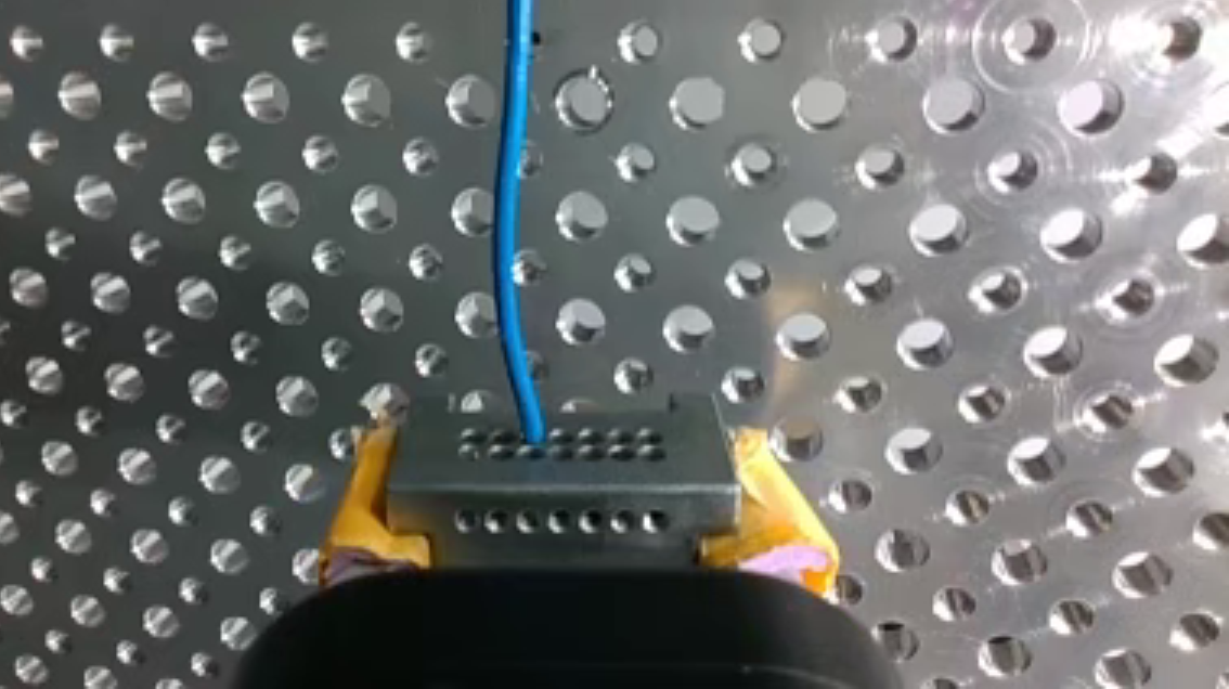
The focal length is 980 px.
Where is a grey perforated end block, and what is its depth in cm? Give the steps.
Pixel: (603, 498)
Edges: (391, 481), (736, 481)
Size in pixels = 736 − 391 = 345 px
True size ≈ 4.0 cm
Depth = focal length × true size ÷ size in pixels = 980 × 4.0 ÷ 345 = 11.4 cm
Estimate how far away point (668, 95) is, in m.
0.166
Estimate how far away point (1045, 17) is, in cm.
14.9
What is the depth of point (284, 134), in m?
0.184
